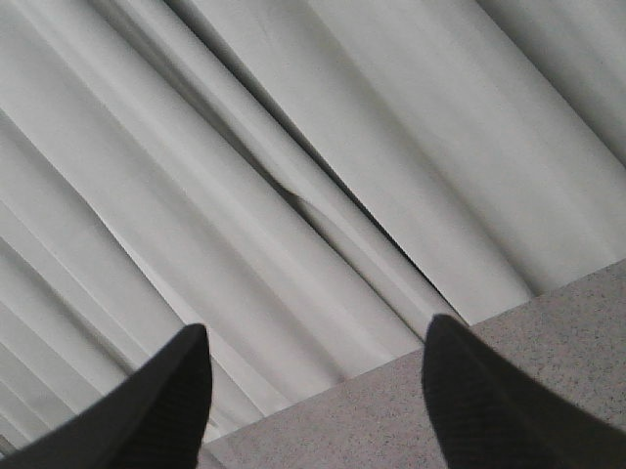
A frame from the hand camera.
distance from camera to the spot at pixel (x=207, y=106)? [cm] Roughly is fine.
68 cm
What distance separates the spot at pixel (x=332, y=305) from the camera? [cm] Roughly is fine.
73 cm
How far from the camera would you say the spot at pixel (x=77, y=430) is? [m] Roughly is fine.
0.07 m
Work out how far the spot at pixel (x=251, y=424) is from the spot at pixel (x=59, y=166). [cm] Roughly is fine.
57 cm
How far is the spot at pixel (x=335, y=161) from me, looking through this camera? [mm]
612 mm
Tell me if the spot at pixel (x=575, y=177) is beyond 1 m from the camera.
no
